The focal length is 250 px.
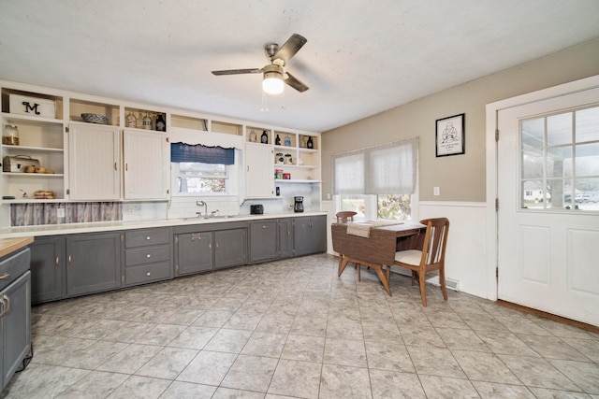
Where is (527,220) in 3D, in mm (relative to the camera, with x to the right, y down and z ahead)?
(2194, 198, 2398)

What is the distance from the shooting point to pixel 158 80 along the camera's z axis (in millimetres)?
2660

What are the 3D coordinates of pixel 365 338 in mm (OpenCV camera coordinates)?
(511, 1081, 1931)

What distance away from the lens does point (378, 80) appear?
2686 millimetres

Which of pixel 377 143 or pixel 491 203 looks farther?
pixel 377 143

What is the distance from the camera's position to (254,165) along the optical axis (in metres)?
4.17

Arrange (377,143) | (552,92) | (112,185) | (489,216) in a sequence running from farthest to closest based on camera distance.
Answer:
1. (377,143)
2. (112,185)
3. (489,216)
4. (552,92)

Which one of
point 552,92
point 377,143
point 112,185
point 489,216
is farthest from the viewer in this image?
point 377,143

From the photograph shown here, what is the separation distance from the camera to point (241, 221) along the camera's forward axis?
3816 mm

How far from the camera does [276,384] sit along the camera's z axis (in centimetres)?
148

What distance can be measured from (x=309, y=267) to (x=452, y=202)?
2.12m

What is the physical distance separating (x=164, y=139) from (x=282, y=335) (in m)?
2.97

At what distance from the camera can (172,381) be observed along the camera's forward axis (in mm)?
1505

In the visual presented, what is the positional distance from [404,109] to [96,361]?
4.01 meters

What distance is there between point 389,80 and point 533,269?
7.65ft

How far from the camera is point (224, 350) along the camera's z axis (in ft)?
5.90

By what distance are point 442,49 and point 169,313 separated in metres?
3.41

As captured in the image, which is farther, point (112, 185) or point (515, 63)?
point (112, 185)

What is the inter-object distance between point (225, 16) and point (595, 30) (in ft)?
9.12

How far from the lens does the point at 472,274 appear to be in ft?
9.00

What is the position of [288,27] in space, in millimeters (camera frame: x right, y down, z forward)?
(-79, -1264, 1829)

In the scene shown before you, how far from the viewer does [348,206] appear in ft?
14.6

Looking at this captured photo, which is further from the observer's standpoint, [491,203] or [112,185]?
[112,185]
